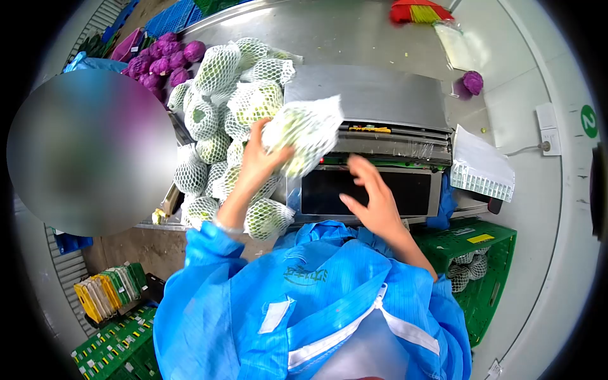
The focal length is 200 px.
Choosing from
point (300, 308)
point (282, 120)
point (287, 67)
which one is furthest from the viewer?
point (287, 67)

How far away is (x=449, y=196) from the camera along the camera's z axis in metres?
0.567

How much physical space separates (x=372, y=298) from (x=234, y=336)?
0.490ft

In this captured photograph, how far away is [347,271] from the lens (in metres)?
0.211

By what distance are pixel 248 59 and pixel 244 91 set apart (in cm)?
13.0

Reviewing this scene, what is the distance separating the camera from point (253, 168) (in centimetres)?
33.1

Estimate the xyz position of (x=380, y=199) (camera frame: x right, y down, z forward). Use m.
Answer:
(0.123, 0.013, 0.315)

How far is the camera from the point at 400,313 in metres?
0.156

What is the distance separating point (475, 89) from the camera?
50.1cm

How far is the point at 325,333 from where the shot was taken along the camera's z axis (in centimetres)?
14.1

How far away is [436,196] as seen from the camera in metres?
0.515

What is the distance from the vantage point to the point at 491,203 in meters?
0.455

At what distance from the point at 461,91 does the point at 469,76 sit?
0.088m

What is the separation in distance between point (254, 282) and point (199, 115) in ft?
1.635

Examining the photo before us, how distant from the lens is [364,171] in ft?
1.047

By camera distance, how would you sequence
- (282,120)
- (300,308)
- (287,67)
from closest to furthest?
(300,308) → (282,120) → (287,67)

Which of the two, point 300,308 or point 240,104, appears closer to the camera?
point 300,308

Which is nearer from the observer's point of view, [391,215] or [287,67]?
[391,215]

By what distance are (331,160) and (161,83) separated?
0.920 m

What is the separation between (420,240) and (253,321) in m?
0.662

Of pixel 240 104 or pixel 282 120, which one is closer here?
pixel 282 120

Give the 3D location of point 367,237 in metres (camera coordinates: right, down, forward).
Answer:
(0.154, 0.117, 0.479)

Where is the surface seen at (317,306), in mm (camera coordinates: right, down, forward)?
(10, 119, 176)
